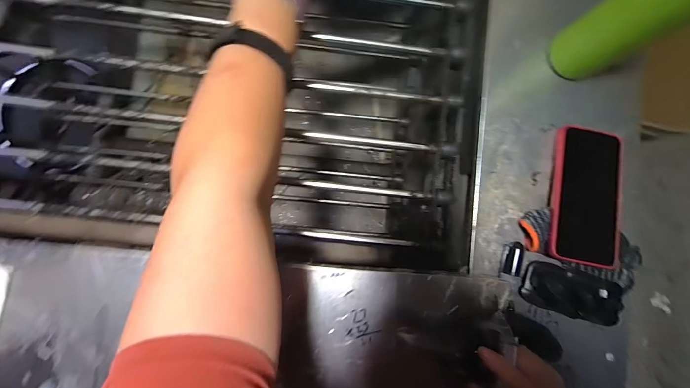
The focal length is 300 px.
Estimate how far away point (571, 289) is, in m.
0.344
